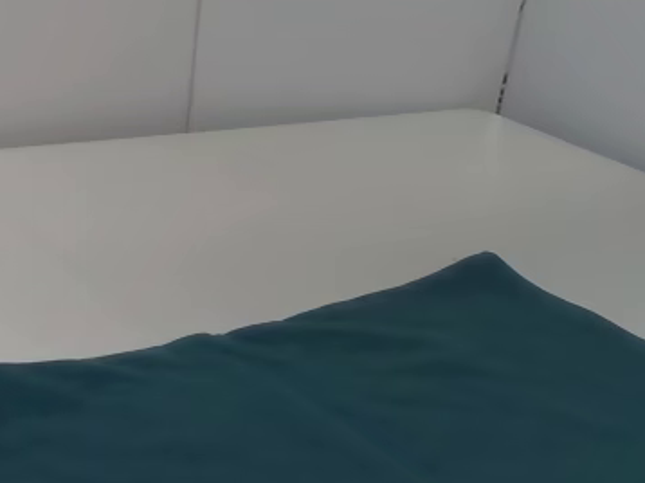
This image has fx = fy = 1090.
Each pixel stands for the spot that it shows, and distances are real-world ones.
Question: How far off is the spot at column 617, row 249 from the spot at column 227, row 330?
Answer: Just about 35.0 cm.

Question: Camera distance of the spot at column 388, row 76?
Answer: About 105.4 cm.

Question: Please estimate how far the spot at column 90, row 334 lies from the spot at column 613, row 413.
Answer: About 27.2 cm apart.

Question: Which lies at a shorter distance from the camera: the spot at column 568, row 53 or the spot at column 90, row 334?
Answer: The spot at column 90, row 334 is nearer.

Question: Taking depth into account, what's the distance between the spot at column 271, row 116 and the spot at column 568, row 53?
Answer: It comes to 31.0 cm.

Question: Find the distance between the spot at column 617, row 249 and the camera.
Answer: Around 80.6 cm.

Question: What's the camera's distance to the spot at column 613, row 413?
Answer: Its depth is about 56.0 cm.

